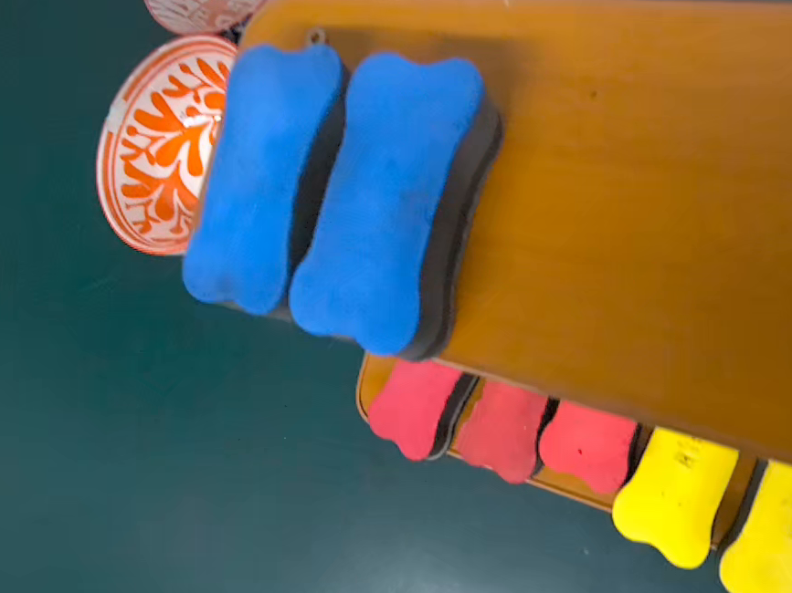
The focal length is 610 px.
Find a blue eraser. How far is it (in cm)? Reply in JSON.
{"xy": [286, 88], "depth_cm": 17.2}
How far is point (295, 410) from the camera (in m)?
0.347
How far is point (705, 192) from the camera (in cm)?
14.7
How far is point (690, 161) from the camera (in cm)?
14.9
